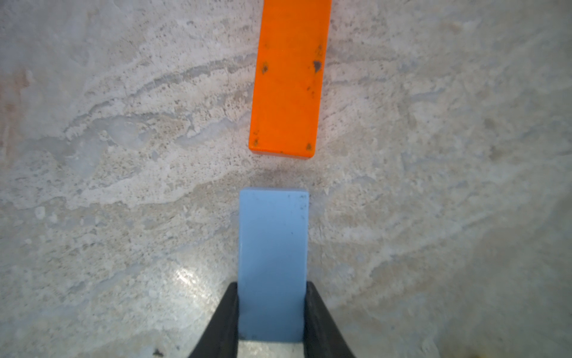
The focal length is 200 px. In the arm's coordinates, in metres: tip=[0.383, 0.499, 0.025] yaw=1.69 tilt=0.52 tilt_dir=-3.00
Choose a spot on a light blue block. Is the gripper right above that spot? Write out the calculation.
Light blue block: pixel (274, 236)
Spot straight below the gripper: (274, 293)
Error right in the image ≈ 0.000 m
Error up in the image ≈ 0.027 m
Image right, in the arm's axes = (cos(yaw), sin(yaw)) = (cos(1.69), sin(1.69)) = (-0.119, 0.993)
Image up, in the arm's axes = (-sin(yaw), cos(yaw)) = (-0.993, -0.119)
Move = error right × image right + error up × image up = 0.000 × (-0.119, 0.993) + 0.027 × (-0.993, -0.119) = (-0.027, -0.003) m
Goal = tip + move = (0.383, 0.499) + (-0.027, -0.003) = (0.356, 0.496) m
Length of the move = √((-0.027)² + (-0.003)²) = 0.027 m
Lined up (within 0.02 m)? 0.027 ≥ 0.02, so no
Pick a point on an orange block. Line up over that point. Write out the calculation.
Orange block: pixel (287, 86)
Spot straight below the gripper: (274, 293)
Error right in the image ≈ 0.005 m
Error up in the image ≈ 0.086 m
Image right, in the arm's axes = (cos(yaw), sin(yaw)) = (cos(1.69), sin(1.69)) = (-0.119, 0.993)
Image up, in the arm's axes = (-sin(yaw), cos(yaw)) = (-0.993, -0.119)
Move = error right × image right + error up × image up = 0.005 × (-0.119, 0.993) + 0.086 × (-0.993, -0.119) = (-0.086, -0.005) m
Goal = tip + move = (0.383, 0.499) + (-0.086, -0.005) = (0.297, 0.494) m
Length of the move = √((-0.086)² + (-0.005)²) = 0.086 m
Lined up to begin with (within 0.02 m)? 0.086 ≥ 0.02, so no
